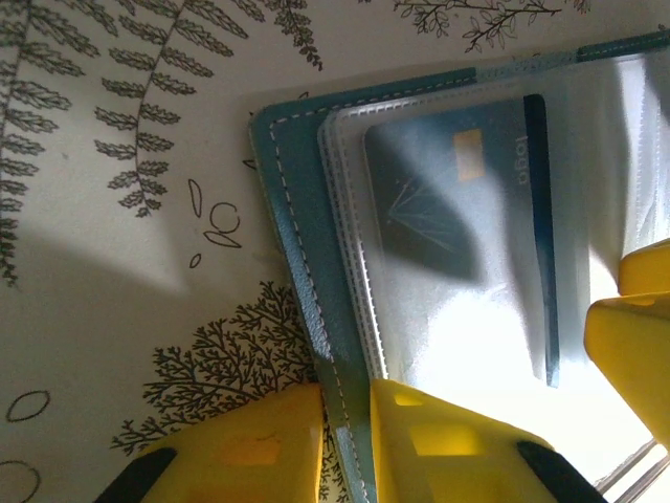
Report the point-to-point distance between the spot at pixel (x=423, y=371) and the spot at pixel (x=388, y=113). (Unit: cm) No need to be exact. 6 centimeters
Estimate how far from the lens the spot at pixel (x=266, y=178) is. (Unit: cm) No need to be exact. 8 centimeters
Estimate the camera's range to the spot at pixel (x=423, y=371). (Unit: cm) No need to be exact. 10 centimeters
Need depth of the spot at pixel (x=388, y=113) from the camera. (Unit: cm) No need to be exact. 8 centimeters
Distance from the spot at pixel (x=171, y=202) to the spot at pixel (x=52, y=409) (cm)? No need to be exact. 4 centimeters
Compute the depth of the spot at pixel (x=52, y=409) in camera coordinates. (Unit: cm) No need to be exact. 7 centimeters
